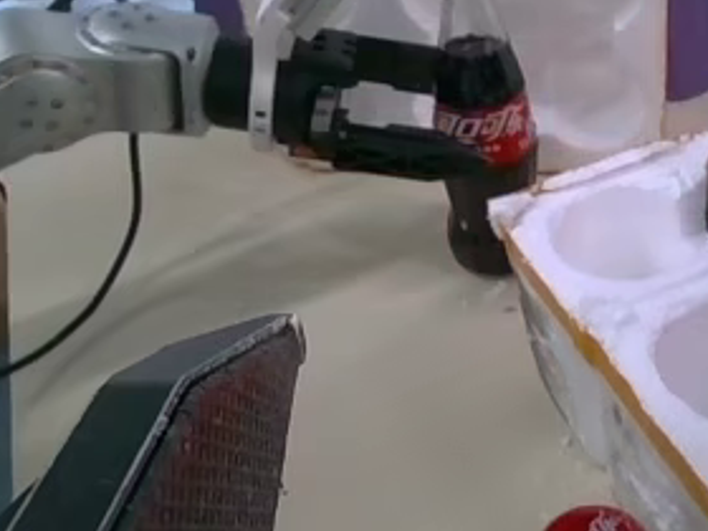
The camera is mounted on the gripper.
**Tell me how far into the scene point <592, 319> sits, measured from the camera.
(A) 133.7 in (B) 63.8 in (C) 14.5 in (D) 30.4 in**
C

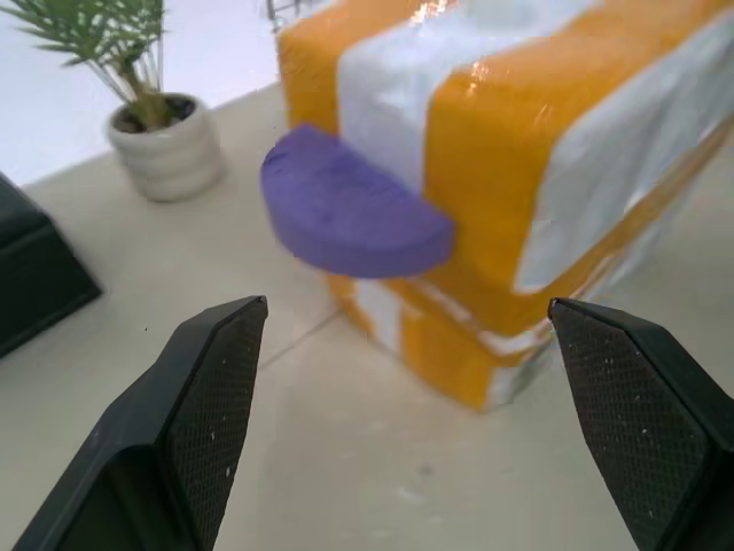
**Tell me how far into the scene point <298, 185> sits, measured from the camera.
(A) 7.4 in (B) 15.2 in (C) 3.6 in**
A

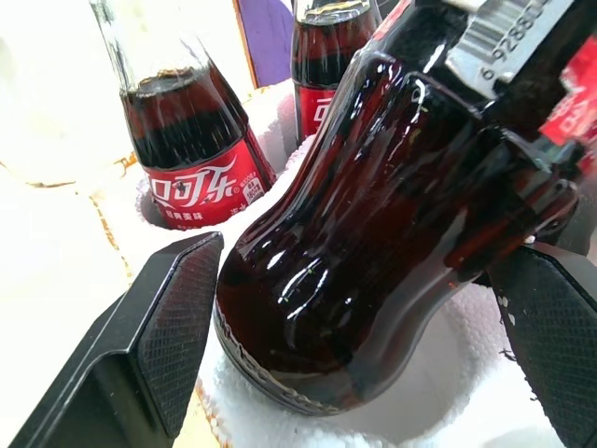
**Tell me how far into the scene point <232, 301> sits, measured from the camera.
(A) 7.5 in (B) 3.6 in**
B

